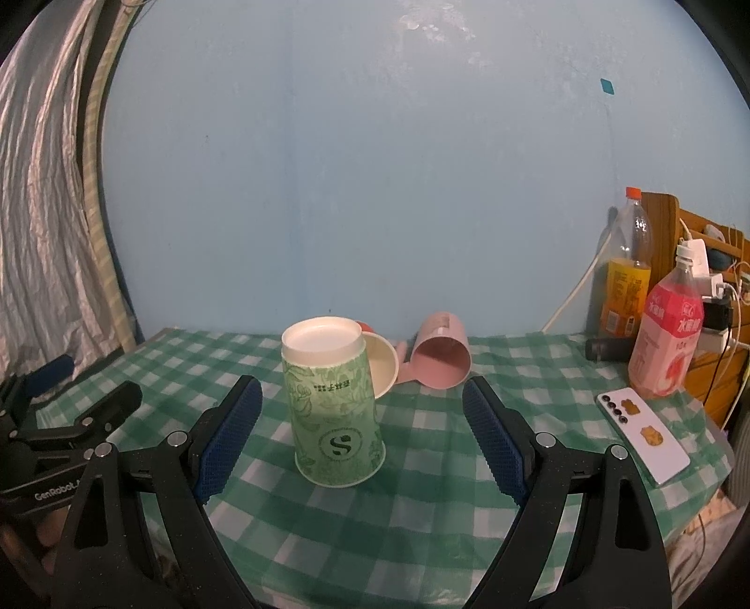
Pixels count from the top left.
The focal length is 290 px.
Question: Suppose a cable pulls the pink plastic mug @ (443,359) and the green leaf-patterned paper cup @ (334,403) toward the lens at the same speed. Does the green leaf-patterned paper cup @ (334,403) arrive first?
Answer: Yes.

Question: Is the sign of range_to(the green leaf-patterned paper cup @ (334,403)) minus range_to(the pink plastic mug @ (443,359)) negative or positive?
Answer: Negative.

